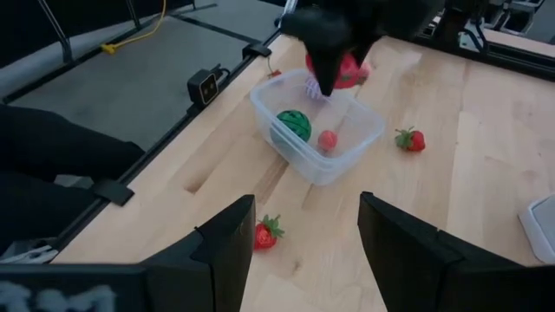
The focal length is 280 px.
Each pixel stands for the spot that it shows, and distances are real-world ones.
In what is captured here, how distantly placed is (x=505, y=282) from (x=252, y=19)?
8.598 ft

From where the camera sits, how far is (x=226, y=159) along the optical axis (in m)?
0.422

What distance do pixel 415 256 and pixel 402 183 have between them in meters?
0.375

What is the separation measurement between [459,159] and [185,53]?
6.468 ft

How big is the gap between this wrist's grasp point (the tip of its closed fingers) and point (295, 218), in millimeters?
265

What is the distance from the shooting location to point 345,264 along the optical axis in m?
0.333

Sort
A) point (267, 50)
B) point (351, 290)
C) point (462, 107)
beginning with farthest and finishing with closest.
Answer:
1. point (267, 50)
2. point (462, 107)
3. point (351, 290)

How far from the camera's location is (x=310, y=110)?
48.2 cm

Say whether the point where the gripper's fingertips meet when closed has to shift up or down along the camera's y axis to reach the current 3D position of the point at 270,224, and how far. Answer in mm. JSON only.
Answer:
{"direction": "down", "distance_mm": 60}

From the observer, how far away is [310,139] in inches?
17.73

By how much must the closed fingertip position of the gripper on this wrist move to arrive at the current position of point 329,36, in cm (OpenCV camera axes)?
(3.3, -12.1, 13.0)

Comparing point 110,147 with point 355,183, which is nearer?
point 355,183

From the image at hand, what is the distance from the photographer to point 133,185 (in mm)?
385

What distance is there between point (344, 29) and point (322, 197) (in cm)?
22.3

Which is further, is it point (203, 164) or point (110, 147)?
point (110, 147)

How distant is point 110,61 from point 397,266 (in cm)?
228.4

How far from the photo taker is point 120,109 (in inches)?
63.62

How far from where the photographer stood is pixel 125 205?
366mm

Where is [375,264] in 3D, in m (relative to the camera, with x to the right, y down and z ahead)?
(0.031, 0.034, 0.089)

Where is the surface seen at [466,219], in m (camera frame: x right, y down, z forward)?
(0.256, 0.085, 0.379)

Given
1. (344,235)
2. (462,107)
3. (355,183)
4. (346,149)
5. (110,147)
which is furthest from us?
(110,147)

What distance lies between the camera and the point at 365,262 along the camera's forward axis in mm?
336

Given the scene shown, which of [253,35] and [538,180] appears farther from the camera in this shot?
[253,35]

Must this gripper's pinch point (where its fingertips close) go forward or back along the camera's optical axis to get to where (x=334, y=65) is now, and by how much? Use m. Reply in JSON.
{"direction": "forward", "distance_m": 0.192}

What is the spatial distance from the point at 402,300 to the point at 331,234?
29.0cm

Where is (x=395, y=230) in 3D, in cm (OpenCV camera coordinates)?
(3.2, 2.0, 7.6)

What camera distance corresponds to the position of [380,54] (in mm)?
629
